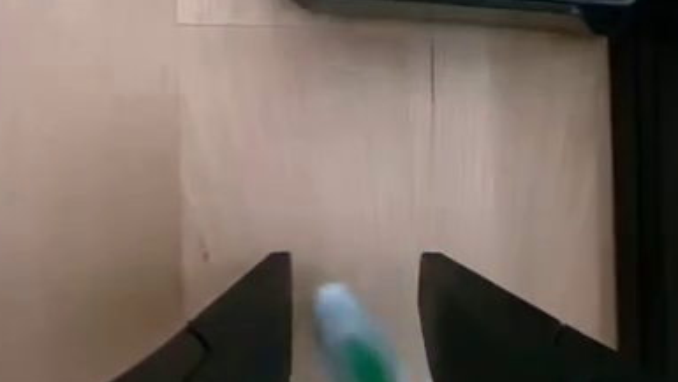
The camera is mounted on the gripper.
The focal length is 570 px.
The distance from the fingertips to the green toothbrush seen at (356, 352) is 1.7 centimeters.
